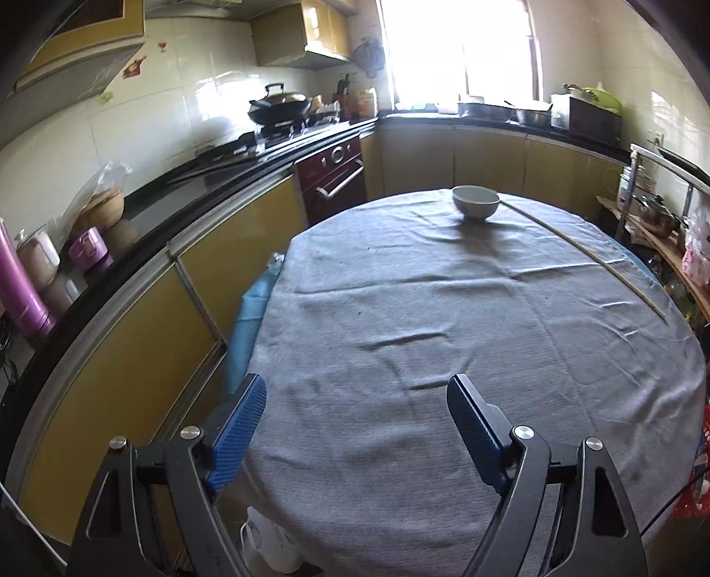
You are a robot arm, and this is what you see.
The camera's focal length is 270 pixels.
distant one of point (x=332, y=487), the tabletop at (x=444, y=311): The tabletop at (x=444, y=311).
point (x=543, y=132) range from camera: 100.5 centimeters.
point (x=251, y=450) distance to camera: 23.8 centimeters.
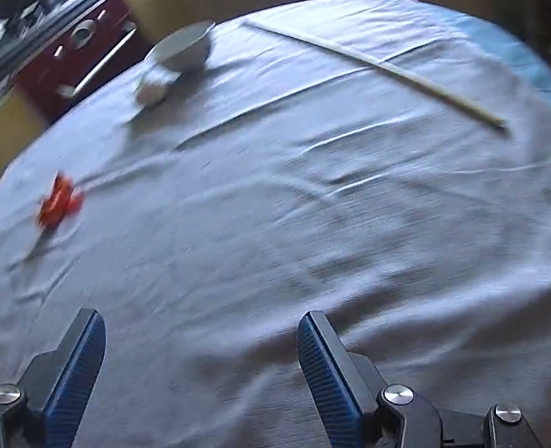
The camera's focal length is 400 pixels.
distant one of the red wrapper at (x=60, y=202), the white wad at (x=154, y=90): The white wad.
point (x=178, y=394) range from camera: 24.7 centimeters.
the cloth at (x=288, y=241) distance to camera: 30.9 centimeters.
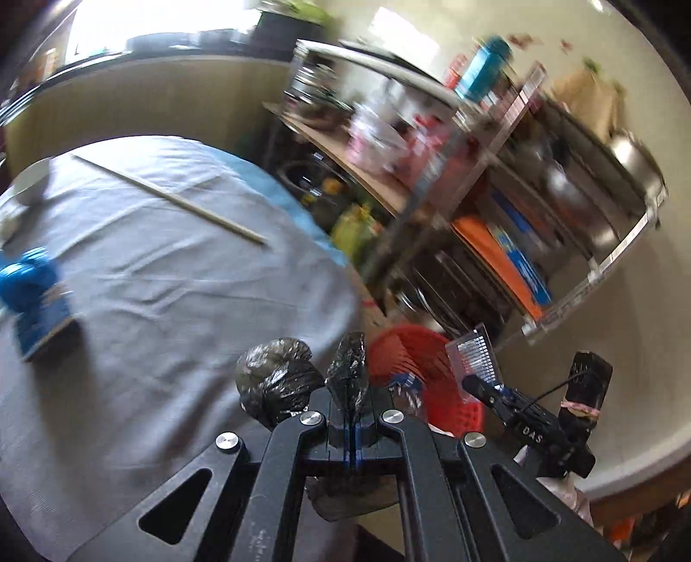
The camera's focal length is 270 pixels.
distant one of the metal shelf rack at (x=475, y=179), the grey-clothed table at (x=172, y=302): The metal shelf rack.
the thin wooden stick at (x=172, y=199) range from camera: 32.0 centimeters.
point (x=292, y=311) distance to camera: 29.6 centimeters.
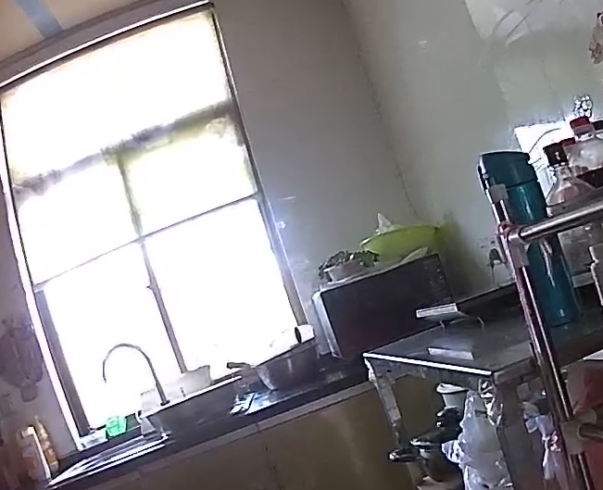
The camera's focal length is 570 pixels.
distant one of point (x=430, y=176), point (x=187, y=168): Point (x=187, y=168).
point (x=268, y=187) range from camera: 244.5 centimeters.
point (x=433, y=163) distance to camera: 200.1 centimeters.
